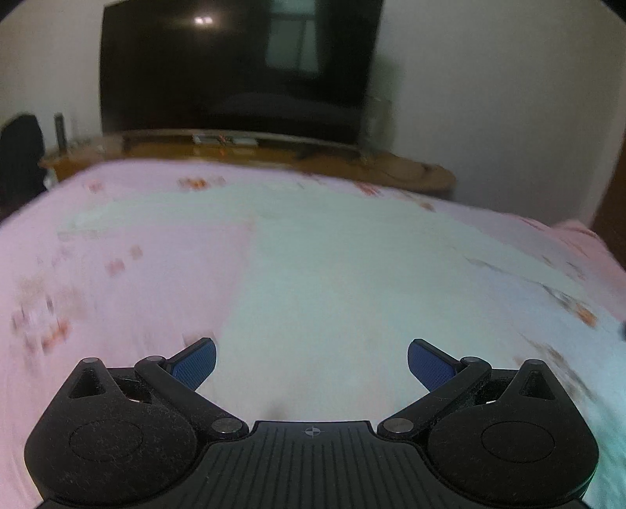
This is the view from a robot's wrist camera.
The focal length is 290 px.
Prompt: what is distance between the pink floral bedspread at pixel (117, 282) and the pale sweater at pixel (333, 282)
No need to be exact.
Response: It's about 0.28 m.

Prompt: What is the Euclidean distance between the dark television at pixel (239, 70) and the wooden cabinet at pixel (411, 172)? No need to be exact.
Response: Best guess: 0.79 m.

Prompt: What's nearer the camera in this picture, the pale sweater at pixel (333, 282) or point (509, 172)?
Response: Should be the pale sweater at pixel (333, 282).

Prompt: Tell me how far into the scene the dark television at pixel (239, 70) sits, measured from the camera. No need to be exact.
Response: I'd estimate 0.87 m.

